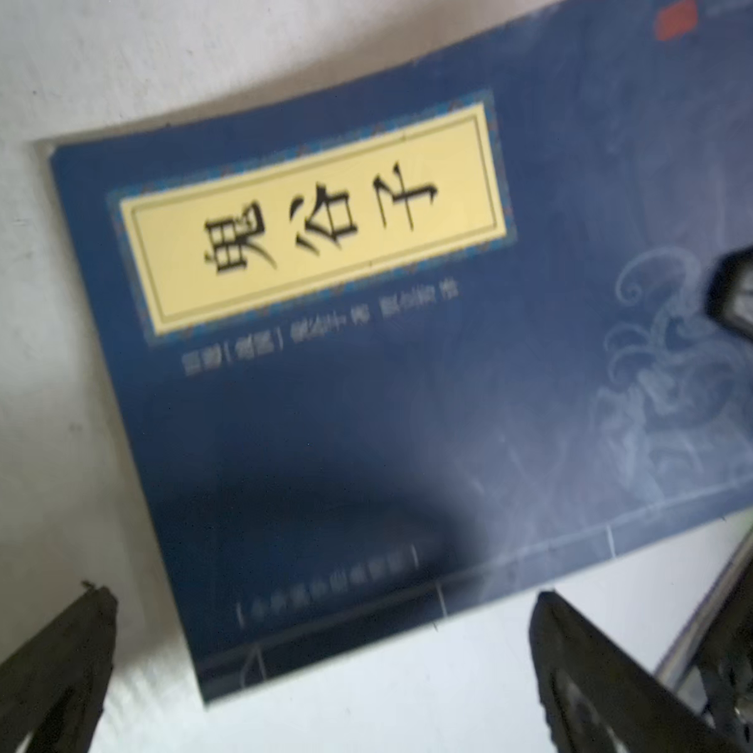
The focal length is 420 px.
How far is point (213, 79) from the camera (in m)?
0.11
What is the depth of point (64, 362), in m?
0.10
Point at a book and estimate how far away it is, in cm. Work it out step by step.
Pixel: (438, 396)
Endpoints: (471, 38), (618, 555)
Apparent size = √((618 - 471)² + (555 - 38)²) = 537 px
Actual size ≈ 13.3 cm
Depth = focal length · actual size / apparent size = 420 · 13.3 / 537 = 10.4 cm
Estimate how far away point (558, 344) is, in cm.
10.9
